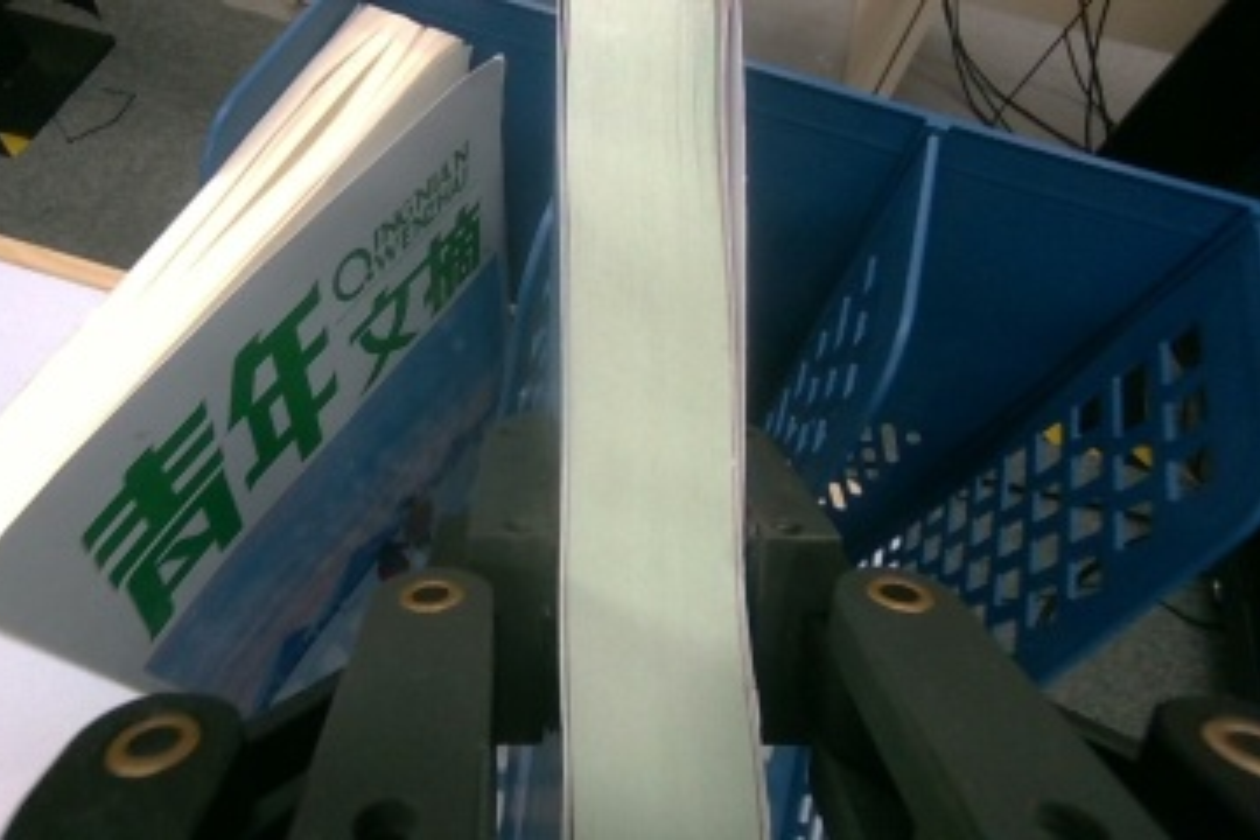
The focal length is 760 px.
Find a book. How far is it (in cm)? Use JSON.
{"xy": [201, 484], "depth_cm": 18.8}
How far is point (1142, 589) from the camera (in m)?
0.18
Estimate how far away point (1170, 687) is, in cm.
106.4
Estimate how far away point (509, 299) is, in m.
0.31
